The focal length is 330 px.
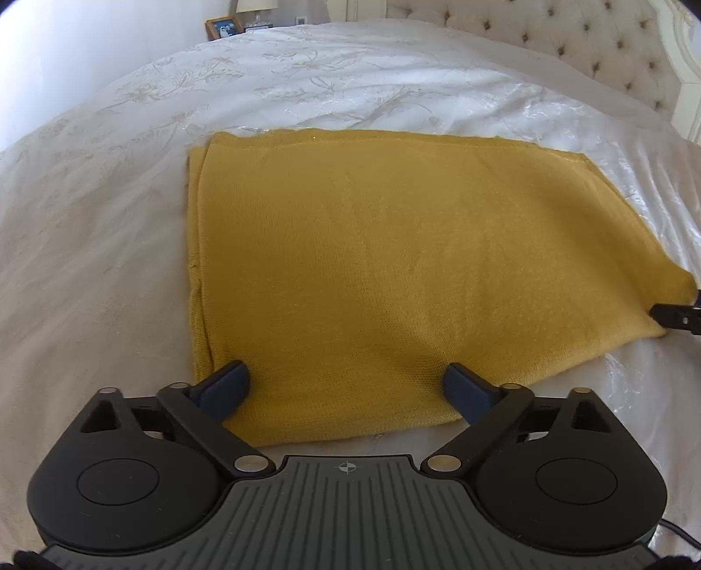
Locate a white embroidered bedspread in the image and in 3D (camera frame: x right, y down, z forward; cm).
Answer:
[109,219], at (-17.2, -5.4, 18.7)

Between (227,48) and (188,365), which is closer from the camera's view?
(188,365)

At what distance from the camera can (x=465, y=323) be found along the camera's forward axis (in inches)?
5.93

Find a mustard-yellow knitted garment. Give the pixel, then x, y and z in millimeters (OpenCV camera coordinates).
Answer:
(386, 262), at (21, -16, 171)

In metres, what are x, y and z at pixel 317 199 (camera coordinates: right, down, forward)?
(-0.018, -0.060, 0.200)

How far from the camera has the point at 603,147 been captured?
0.380 metres

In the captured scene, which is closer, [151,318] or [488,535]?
[488,535]

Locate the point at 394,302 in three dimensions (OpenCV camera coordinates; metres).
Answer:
(0.023, 0.004, 0.155)

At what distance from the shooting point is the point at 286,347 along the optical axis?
0.138 metres

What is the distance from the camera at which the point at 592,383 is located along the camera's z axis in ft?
0.428

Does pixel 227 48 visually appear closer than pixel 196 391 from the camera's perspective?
No

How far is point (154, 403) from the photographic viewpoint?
83 millimetres

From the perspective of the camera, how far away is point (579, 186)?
0.239 metres

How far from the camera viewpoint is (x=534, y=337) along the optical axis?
0.142 metres

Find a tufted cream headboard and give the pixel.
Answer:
(569,39)

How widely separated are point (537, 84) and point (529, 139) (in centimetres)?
36.0

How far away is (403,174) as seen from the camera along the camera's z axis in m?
0.226

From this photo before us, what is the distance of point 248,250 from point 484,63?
769 mm

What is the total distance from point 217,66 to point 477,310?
1.804 ft

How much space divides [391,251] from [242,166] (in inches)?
5.22
